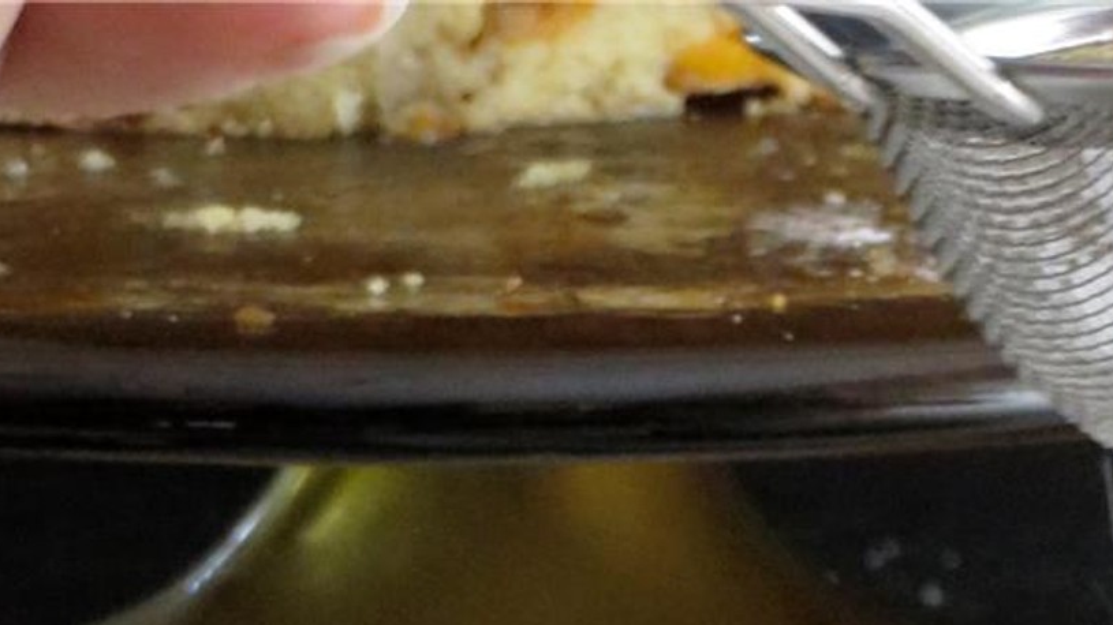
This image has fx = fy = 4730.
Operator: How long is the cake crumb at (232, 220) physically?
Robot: 0.8 inches
